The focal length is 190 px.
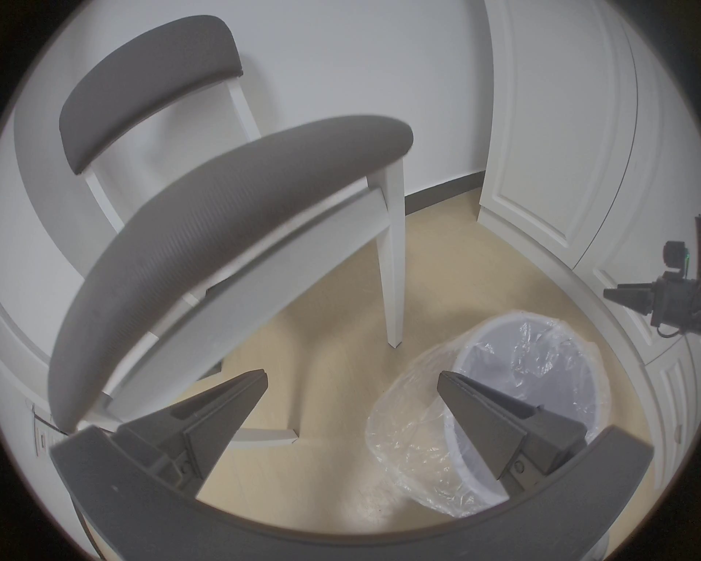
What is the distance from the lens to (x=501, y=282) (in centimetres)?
48.2

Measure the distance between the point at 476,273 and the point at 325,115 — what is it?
637 millimetres

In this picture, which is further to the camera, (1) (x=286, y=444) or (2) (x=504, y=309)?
(2) (x=504, y=309)

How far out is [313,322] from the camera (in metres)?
0.537

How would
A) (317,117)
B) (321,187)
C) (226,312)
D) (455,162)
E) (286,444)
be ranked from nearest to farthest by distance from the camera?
(321,187)
(226,312)
(286,444)
(317,117)
(455,162)

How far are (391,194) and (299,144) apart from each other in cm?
9.8

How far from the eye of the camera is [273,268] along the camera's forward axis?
120 millimetres

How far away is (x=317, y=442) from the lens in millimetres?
336

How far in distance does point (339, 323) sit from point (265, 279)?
41.6 cm

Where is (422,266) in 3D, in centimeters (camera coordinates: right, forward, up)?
(23.0, 58.3, 4.6)

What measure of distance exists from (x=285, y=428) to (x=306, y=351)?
0.203 meters

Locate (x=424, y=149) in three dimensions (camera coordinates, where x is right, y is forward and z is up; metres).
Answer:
(0.277, 0.591, 0.493)

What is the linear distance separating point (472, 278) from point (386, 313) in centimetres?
36.5

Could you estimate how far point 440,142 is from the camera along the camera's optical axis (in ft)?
1.929

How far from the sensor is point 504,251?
54.8 centimetres

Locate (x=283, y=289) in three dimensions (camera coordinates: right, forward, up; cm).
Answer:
(-4.8, 13.2, -0.6)

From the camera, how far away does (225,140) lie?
344mm

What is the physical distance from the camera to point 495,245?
0.572 m

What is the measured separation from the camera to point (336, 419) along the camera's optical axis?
364 millimetres

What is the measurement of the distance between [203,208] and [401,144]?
0.392ft

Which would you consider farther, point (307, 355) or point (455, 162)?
point (455, 162)

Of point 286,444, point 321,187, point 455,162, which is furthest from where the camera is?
point 455,162

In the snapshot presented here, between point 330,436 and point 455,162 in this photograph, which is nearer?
point 330,436
